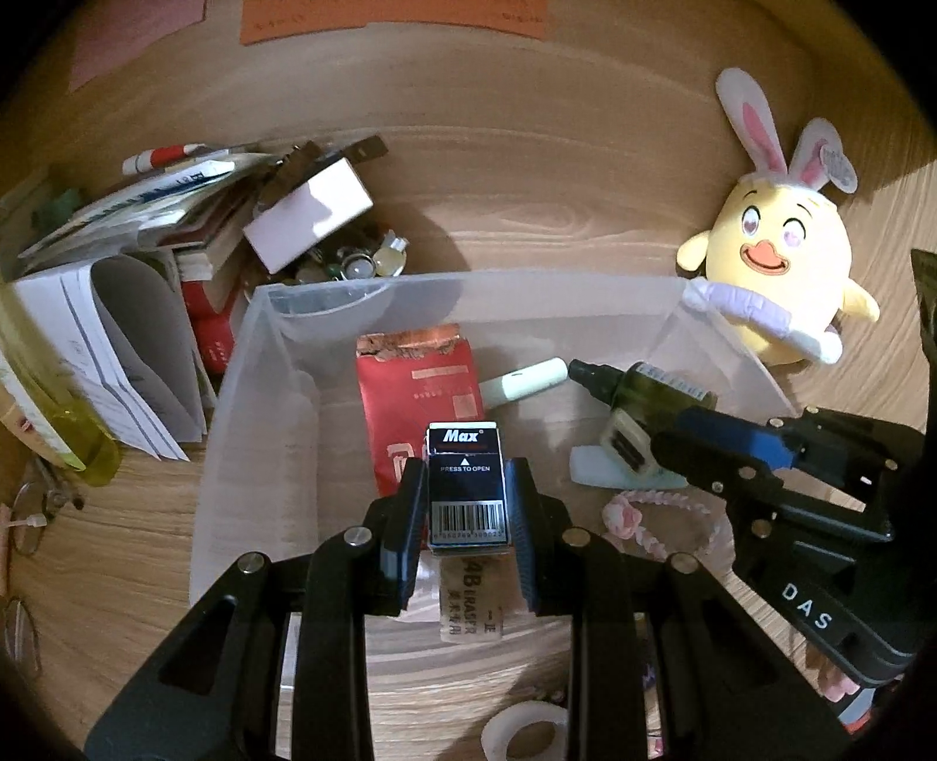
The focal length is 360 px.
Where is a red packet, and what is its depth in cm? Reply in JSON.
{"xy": [417, 379], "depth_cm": 16.3}
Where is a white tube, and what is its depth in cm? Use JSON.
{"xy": [541, 376], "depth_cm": 21.1}
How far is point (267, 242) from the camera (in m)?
0.171
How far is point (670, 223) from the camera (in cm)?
29.5
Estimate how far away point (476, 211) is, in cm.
26.4
